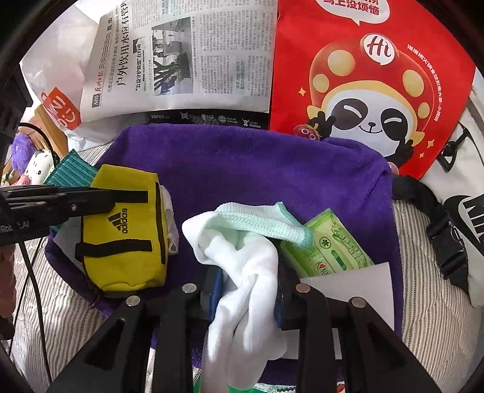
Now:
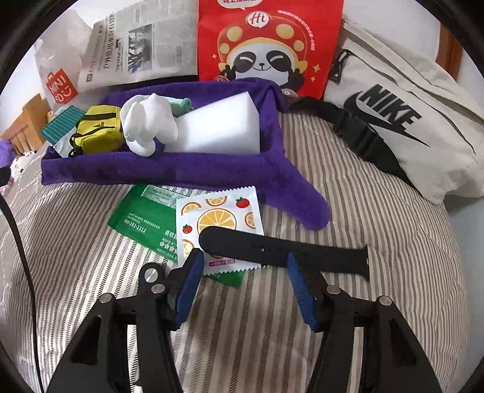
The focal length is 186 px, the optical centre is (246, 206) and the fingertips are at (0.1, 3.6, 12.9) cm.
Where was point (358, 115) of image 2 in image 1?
[454, 220]
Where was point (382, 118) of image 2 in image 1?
[475, 235]
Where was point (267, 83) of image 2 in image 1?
[377, 160]
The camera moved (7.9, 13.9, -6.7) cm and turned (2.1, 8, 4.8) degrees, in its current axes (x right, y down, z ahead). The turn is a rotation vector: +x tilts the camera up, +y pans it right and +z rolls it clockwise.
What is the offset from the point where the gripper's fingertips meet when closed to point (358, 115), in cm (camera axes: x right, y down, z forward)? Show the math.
Match in image 1: (454, 220)
Lens distortion: too large to triangulate
Depth ~ 21.9 cm
Right of the camera ~ 16.9 cm
Down from the camera ~ -13.7 cm
Offset = (right, down, depth) - fingertips = (16.9, -13.7, 21.9) - (0.1, 3.6, 12.9) = (16.8, -17.3, 9.0) cm
Between the fingers? no
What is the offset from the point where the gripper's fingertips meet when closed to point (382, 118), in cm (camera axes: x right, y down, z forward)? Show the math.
Match in image 1: (475, 235)
Lens distortion: too large to triangulate
Depth ~ 18.8 cm
Right of the camera ~ 19.2 cm
Down from the camera ~ -12.3 cm
Offset = (right, down, depth) - fingertips = (19.2, -12.3, 18.8) - (0.1, 3.6, 12.9) = (19.1, -15.9, 5.9) cm
Between the fingers? no
